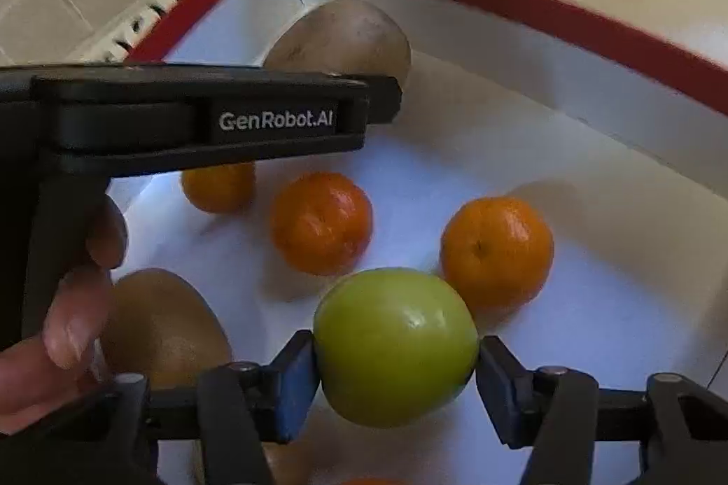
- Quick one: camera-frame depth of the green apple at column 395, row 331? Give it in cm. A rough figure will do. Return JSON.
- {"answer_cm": 11}
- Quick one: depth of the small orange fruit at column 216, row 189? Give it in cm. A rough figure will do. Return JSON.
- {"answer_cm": 22}
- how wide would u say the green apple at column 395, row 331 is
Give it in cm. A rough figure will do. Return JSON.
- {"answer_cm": 4}
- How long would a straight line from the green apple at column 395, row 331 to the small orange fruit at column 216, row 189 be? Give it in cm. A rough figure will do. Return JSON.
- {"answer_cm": 15}
